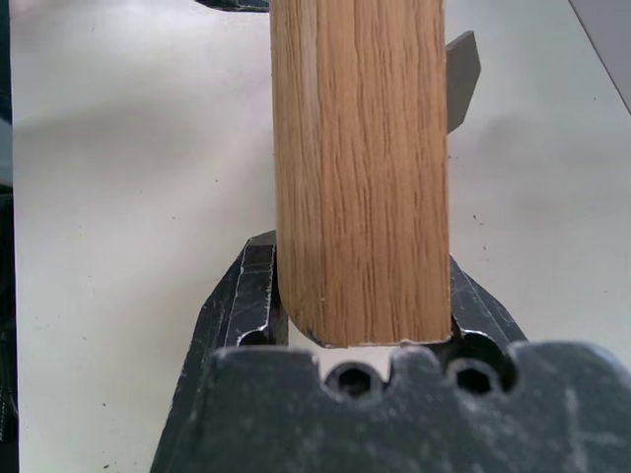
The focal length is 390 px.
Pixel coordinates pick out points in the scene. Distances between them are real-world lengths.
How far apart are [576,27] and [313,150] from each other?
21.5 cm

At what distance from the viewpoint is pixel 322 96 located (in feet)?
0.191

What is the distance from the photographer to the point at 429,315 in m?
0.061

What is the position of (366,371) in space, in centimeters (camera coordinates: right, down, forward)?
(0.8, 2.0, 5.7)

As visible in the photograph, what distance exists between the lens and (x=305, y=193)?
6.3cm

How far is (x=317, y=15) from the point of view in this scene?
0.058 metres

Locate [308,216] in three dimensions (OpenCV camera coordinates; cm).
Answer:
(0.0, -0.3, 6.3)

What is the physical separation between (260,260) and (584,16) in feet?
0.740

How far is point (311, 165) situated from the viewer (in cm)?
6.1

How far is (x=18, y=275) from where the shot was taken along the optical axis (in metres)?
0.208

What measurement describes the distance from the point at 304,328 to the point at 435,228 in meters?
0.027

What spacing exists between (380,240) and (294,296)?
0.018m

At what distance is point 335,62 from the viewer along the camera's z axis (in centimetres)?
5.8

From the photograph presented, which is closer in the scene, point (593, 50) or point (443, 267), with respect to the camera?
point (443, 267)

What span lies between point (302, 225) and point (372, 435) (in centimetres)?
3.3

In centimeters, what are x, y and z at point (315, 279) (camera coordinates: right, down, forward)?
(0.1, 0.7, 6.1)

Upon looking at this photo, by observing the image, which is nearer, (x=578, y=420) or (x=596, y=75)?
(x=578, y=420)

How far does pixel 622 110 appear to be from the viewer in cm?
18.1

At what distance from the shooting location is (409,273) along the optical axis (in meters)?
0.061

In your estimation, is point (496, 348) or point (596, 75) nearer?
point (496, 348)

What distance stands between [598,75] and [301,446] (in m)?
0.226
